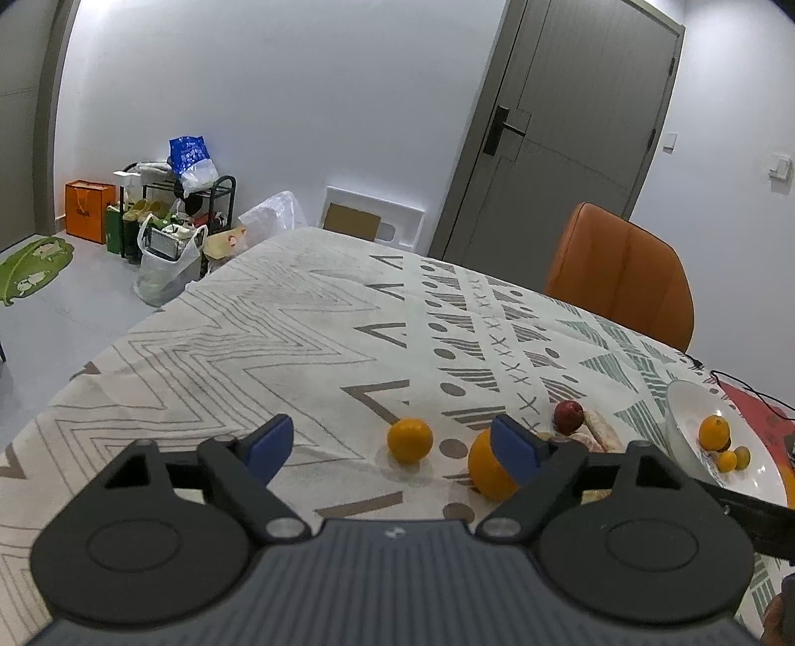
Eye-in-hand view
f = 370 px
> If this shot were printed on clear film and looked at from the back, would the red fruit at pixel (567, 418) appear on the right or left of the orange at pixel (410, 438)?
left
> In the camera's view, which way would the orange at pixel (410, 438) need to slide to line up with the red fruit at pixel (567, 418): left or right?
right
